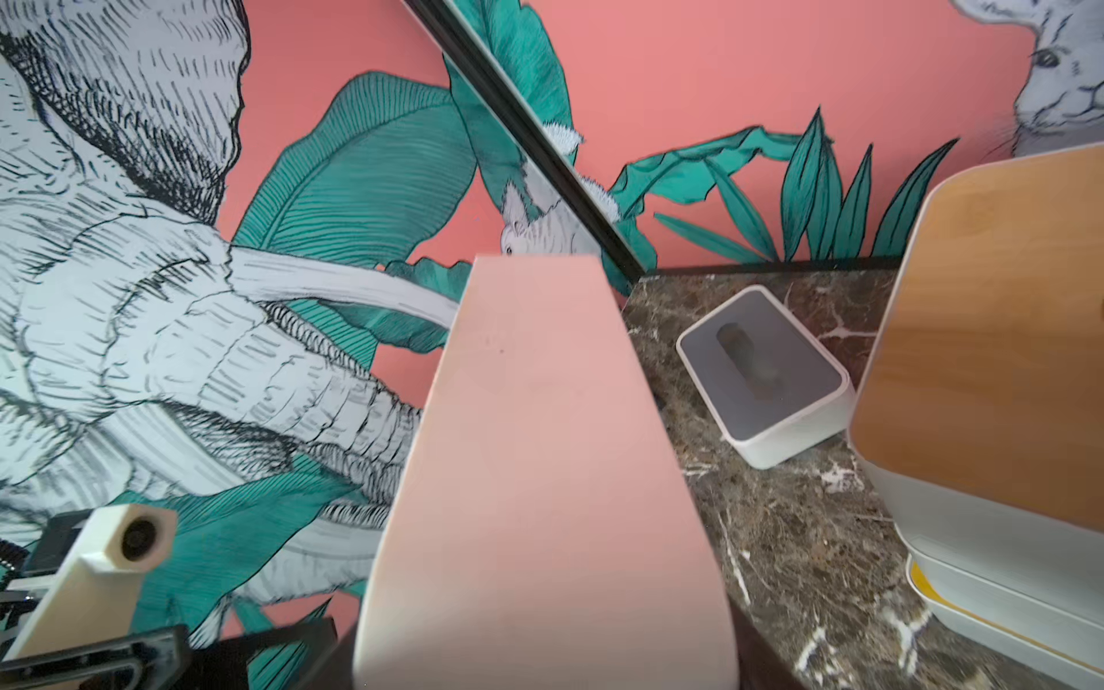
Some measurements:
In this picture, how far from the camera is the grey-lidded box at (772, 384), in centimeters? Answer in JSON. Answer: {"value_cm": 40.3}
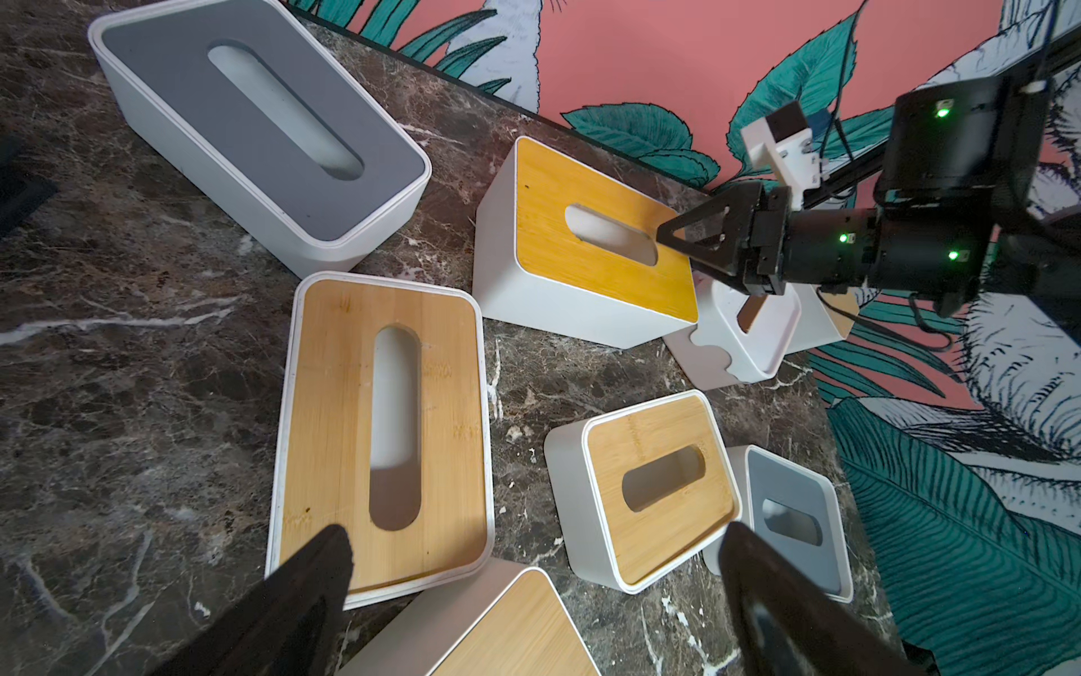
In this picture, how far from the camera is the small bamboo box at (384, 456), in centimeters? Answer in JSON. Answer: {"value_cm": 24.0}
